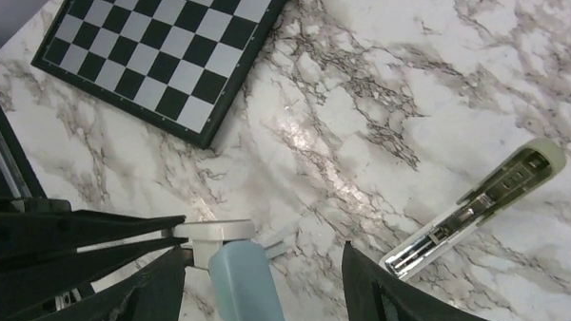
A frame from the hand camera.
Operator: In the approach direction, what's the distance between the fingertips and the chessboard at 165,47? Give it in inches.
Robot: about 14.3 inches
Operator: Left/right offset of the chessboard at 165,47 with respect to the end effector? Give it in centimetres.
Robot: 13.0 centimetres to the left
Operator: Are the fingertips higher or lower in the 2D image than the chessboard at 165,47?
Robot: lower
